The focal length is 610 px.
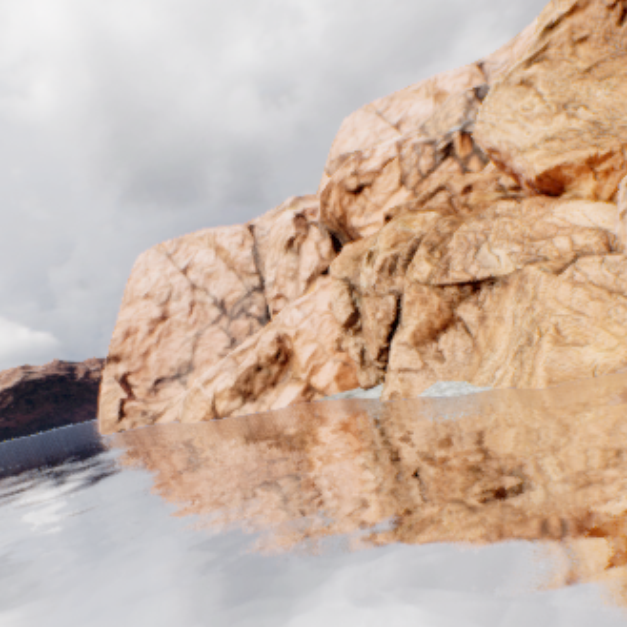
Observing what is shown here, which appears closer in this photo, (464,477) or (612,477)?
(612,477)

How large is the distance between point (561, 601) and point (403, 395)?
3651 centimetres

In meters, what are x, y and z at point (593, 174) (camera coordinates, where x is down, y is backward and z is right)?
(-9.76, -51.34, 20.57)

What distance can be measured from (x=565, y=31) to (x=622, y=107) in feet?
25.3

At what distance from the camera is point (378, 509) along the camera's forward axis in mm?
20238

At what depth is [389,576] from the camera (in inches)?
569

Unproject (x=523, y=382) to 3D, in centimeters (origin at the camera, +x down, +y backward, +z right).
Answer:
(475, -4097, 1324)

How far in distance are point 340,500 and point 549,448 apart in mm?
8232

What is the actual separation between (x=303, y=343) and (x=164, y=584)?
51.2 meters

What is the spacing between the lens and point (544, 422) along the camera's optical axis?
94.5ft

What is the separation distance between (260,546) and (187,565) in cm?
242

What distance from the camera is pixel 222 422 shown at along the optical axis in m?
61.7

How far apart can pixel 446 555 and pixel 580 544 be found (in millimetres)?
3021

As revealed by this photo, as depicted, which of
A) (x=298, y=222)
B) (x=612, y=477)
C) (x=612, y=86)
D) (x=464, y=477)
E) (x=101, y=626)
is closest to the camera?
(x=101, y=626)

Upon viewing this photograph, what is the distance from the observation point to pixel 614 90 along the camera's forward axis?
50.0 meters

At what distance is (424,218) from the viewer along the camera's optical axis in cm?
5872

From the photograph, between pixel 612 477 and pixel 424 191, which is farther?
pixel 424 191

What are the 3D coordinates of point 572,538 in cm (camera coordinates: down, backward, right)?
(552, -1491, 621)

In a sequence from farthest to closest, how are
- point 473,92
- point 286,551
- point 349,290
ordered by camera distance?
point 473,92 → point 349,290 → point 286,551

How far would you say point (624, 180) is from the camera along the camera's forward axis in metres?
48.4

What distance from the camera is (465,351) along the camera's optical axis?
48.7 metres

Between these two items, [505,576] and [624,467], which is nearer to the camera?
[505,576]

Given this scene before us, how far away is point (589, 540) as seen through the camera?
14618 mm
